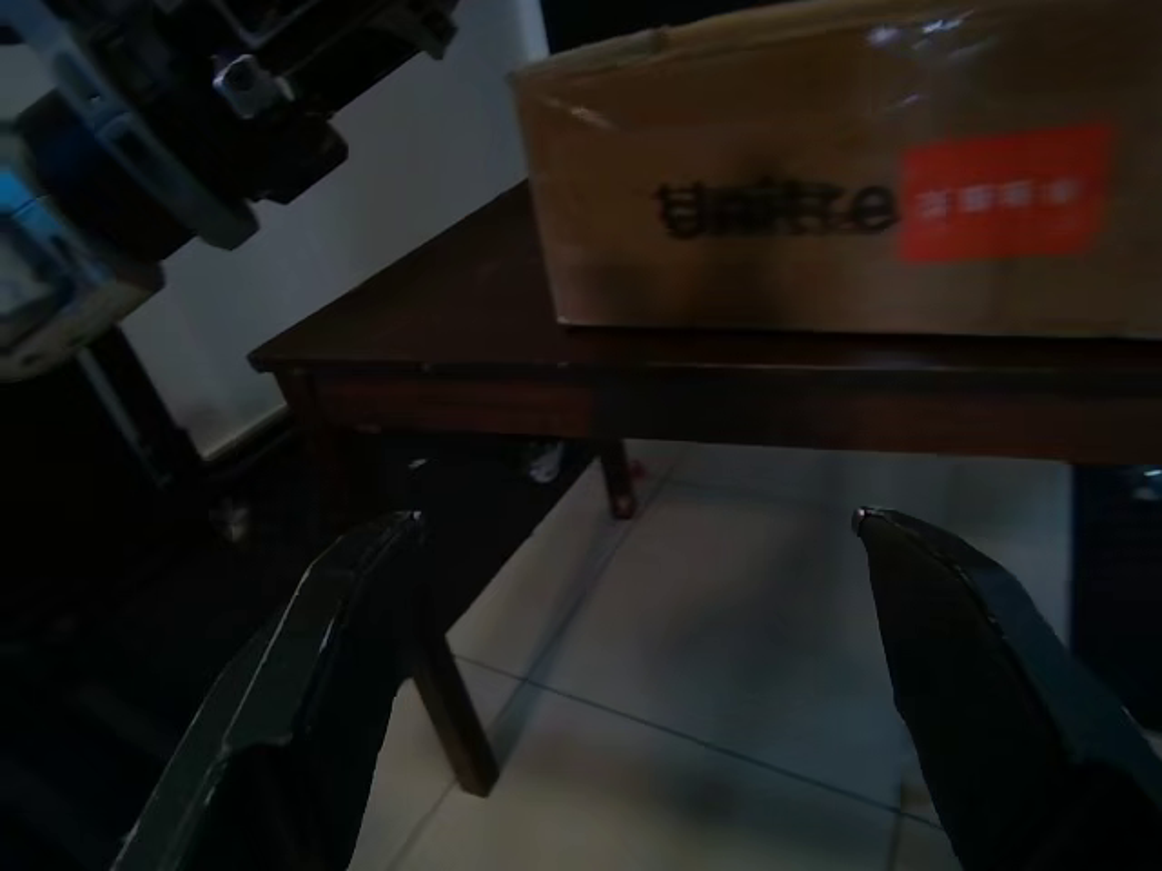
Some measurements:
How wide is the red tag where the fingers would close on it?
=> ~59 millimetres
Straight-line distance, the wooden table leg at <614, 463> to the red tag at <986, 198>?
=> ~862 millimetres
